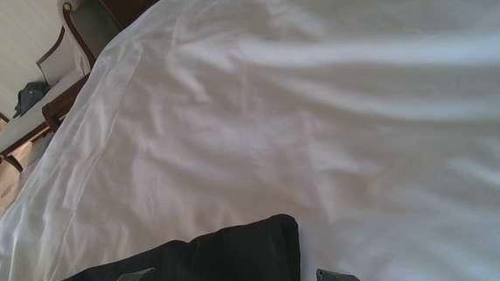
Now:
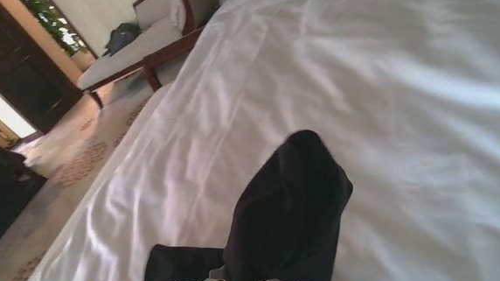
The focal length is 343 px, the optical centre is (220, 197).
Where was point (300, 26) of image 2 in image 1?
[171, 41]
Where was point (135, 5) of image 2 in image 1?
[39, 63]
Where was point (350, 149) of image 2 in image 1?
[209, 134]
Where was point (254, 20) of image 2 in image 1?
[134, 46]
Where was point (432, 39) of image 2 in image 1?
[272, 20]
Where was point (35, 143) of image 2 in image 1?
out of view
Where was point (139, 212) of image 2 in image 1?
[15, 256]
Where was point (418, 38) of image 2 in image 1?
[261, 22]
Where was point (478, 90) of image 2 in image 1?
[310, 51]
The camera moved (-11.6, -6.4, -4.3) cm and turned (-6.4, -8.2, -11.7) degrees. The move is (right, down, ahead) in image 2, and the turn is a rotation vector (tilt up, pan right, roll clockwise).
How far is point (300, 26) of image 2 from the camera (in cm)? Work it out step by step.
Same point in image 1: (171, 41)
Lens distortion: small
Corrected for the turn = (171, 41) rotated by (6.4, 8.2, 11.7) degrees = (257, -9)
Parallax in x = 257 − 300 = -43 px
Pixels from centre = 257 − 220 = 37 px
Depth = (focal length × move right − pixels from centre × move ahead) / parallax = (343 × (-11.6) − 37 × (-4.3)) / (-43) = (-3978.8 − (-159.1)) / (-43) = -3819.7 / (-43) = 88.8 cm
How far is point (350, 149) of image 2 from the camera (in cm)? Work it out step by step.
Same point in image 1: (209, 134)
Lens distortion: small
Corrected for the turn = (209, 134) rotated by (6.4, 8.2, 11.7) degrees = (276, 97)
Parallax in x = 276 − 350 = -74 px
Pixels from centre = 276 − 220 = 56 px
Depth = (focal length × move right − pixels from centre × move ahead) / parallax = (343 × (-11.6) − 56 × (-4.3)) / (-74) = (-3978.8 − (-240.8)) / (-74) = -3738 / (-74) = 50.5 cm
